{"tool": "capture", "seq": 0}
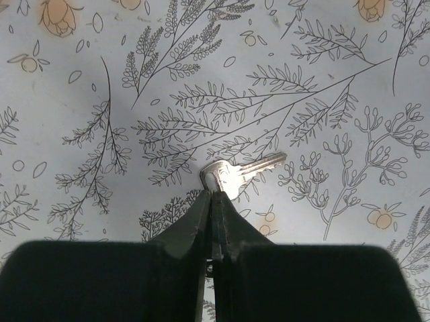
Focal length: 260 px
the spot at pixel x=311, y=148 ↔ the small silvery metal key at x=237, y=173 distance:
1.9 in
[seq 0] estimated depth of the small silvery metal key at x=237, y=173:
6.2 in
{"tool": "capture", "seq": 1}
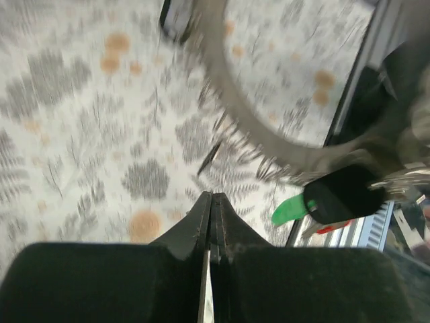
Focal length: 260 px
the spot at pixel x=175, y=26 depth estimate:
17.3 in
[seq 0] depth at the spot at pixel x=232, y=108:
5.9 in
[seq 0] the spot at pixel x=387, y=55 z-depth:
6.0 in
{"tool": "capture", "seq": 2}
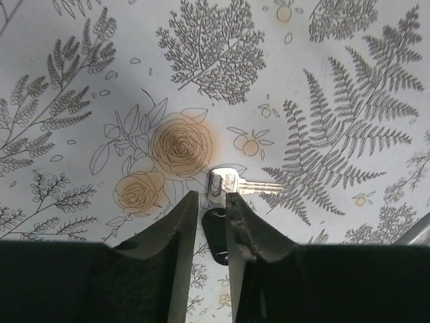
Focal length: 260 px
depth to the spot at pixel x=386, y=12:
6.3 in
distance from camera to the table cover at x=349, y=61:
6.5 in
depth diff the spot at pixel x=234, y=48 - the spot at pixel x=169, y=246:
3.0 in
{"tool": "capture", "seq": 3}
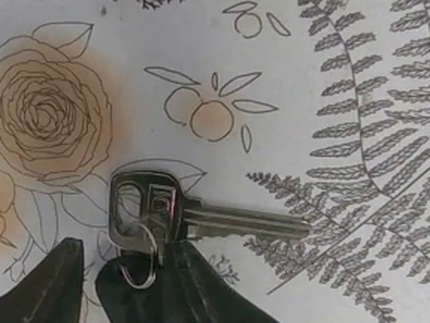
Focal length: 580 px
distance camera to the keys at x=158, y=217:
6.0 in
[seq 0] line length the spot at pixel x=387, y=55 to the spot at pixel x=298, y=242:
4.9 in
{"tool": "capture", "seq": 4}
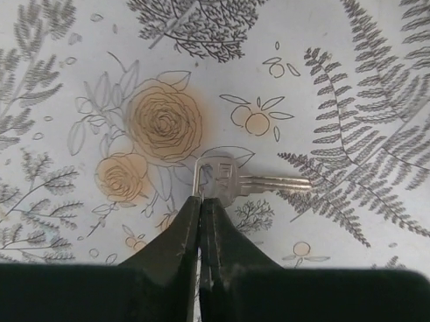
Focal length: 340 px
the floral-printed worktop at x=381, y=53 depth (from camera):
5.2 in
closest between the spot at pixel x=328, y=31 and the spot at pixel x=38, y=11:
the spot at pixel x=328, y=31
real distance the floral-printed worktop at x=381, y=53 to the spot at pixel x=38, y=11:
5.9 in
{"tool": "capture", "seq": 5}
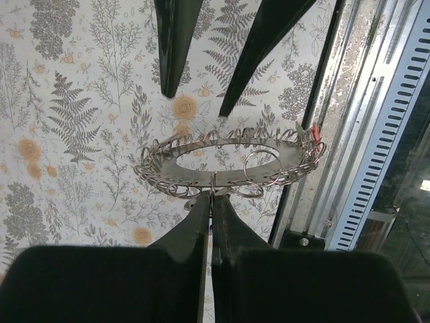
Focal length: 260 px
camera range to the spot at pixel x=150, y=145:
17.3 in
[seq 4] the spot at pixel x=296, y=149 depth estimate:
6.0 in
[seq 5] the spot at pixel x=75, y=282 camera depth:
1.2 in
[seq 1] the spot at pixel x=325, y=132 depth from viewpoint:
16.9 in
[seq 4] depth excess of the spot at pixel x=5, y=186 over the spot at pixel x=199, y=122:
1.6 in
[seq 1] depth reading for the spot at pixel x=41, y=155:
13.3 in
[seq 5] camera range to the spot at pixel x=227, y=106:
5.0 in
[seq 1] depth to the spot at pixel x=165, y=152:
14.6 in
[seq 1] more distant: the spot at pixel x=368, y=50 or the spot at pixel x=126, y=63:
the spot at pixel x=368, y=50
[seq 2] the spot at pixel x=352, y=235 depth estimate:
8.1 in
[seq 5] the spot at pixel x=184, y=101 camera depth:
16.0 in
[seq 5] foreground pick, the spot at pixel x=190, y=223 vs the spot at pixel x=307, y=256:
the spot at pixel x=307, y=256
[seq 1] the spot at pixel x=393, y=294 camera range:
1.2 in
